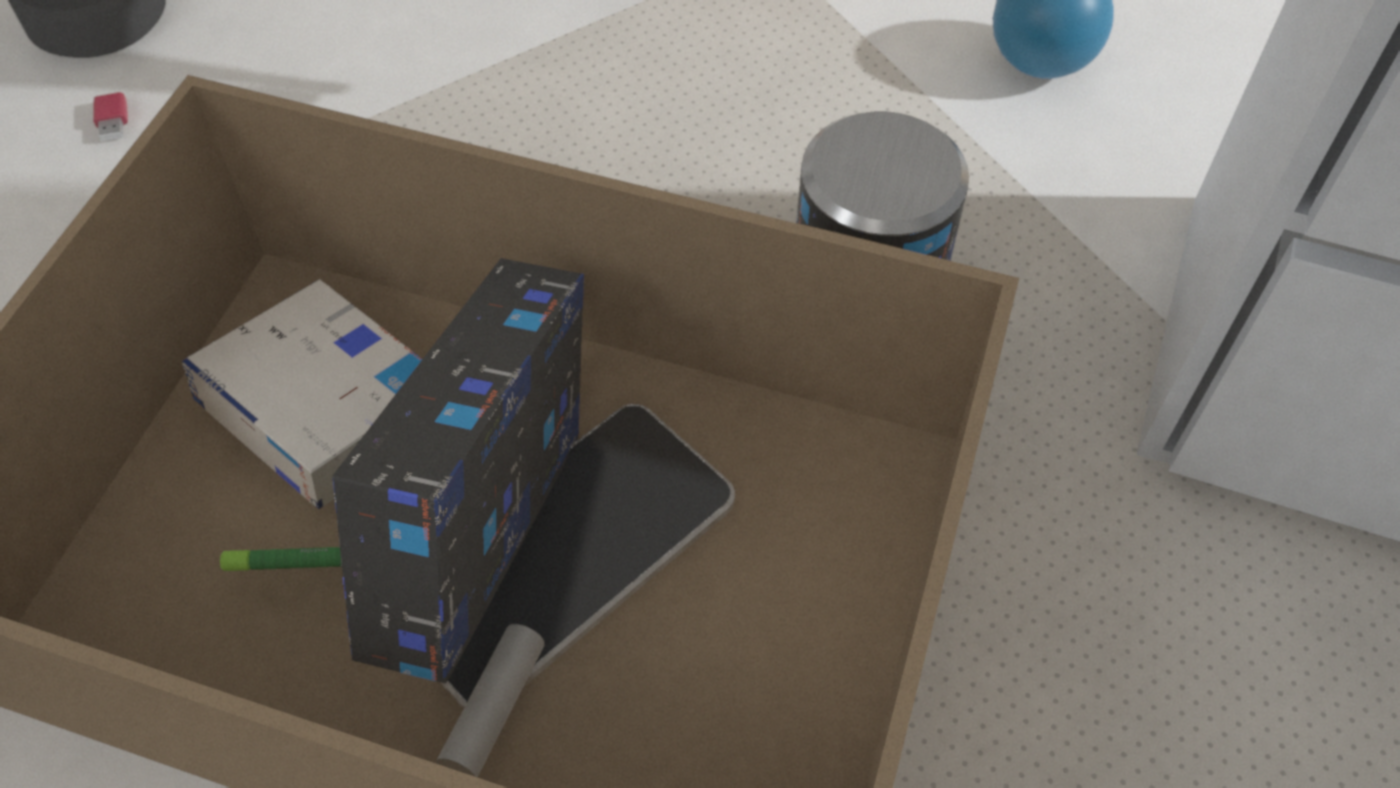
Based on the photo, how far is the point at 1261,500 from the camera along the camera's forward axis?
23.86 inches

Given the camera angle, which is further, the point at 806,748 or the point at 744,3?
the point at 744,3

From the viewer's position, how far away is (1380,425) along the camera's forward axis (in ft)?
1.731

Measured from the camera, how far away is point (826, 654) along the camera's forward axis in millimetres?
561

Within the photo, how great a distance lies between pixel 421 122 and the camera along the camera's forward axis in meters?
0.745

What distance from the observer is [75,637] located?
56.7 centimetres

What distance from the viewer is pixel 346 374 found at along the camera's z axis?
0.602 m

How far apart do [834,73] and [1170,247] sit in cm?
21.6

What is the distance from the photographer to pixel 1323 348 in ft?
1.659

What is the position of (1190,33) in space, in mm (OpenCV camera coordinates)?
(294, -216, 785)

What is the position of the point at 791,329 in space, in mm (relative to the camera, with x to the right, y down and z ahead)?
(41, -29, 593)

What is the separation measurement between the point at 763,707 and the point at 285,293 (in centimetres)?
32.6

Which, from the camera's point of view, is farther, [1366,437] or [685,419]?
[685,419]

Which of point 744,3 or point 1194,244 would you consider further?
point 744,3

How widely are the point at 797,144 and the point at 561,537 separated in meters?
0.279

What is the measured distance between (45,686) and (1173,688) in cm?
45.0

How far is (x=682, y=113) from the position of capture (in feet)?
2.454
